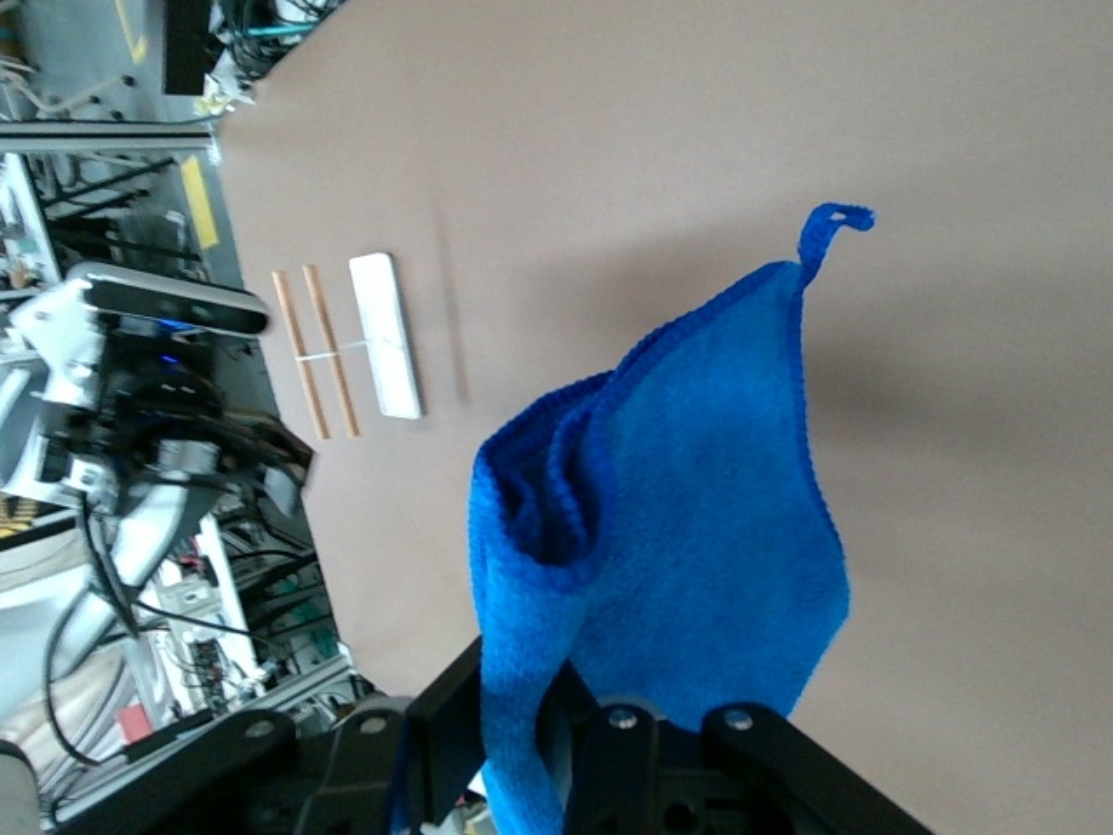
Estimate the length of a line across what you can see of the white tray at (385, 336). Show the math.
Actual size ≈ 25.1 cm
Edges: (369, 254), (403, 417)
Size in pixels = √((403 − 369)² + (417 − 254)²) = 167 px
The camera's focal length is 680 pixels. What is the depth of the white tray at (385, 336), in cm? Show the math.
Distance from the camera = focal length × actual size ÷ size in pixels = 680 × 25.1 ÷ 167 = 102.2 cm
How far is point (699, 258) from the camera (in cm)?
57.8
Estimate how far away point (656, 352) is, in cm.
16.0
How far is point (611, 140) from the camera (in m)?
0.614
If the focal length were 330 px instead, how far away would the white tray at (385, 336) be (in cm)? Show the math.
Distance from the camera = focal length × actual size ÷ size in pixels = 330 × 25.1 ÷ 167 = 49.6 cm
